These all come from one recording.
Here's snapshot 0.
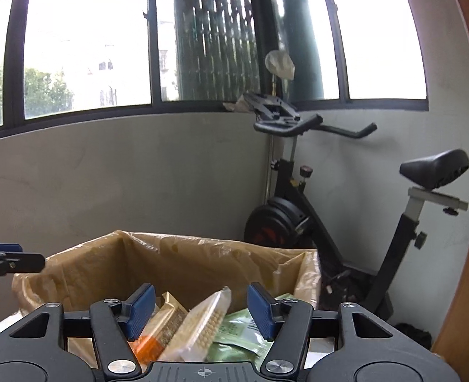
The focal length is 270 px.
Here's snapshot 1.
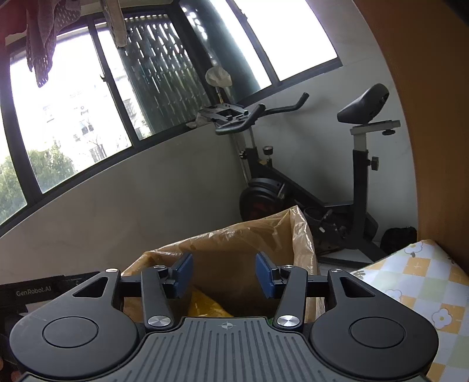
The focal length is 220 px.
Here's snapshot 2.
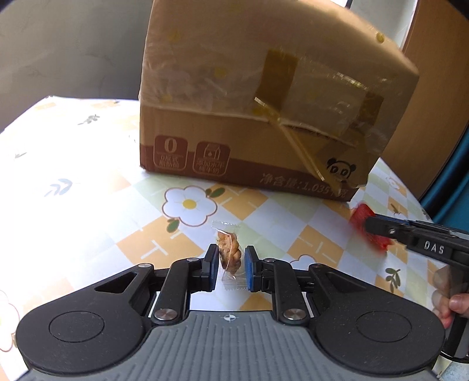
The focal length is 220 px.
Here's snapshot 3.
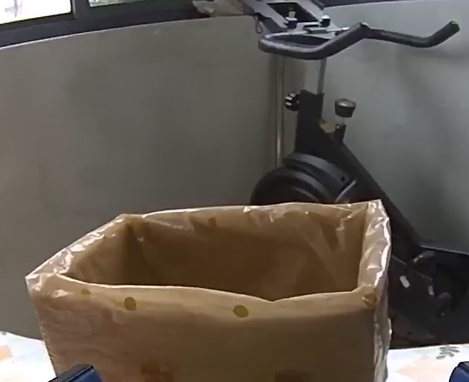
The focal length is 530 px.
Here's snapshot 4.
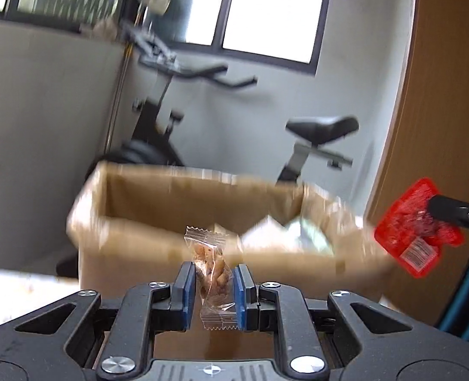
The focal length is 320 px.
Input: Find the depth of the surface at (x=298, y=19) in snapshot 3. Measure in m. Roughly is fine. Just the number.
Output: 1.32
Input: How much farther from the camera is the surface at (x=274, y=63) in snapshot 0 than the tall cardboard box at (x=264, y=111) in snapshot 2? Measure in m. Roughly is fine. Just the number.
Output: 1.22
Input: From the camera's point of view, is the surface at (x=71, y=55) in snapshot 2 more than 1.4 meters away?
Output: nope
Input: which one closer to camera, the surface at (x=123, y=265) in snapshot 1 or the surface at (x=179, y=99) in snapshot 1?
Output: surface at (x=123, y=265) in snapshot 1
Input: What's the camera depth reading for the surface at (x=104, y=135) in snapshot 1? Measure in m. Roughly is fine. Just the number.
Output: 1.14
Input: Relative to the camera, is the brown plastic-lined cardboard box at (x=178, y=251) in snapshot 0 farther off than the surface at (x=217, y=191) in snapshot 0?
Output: nope
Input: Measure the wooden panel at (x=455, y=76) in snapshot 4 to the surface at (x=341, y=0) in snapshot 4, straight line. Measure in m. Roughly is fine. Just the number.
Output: 0.78
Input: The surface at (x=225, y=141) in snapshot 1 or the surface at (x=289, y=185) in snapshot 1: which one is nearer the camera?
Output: surface at (x=289, y=185) in snapshot 1
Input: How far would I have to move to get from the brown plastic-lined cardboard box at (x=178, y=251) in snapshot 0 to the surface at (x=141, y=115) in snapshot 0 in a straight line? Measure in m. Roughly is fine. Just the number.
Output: 0.95
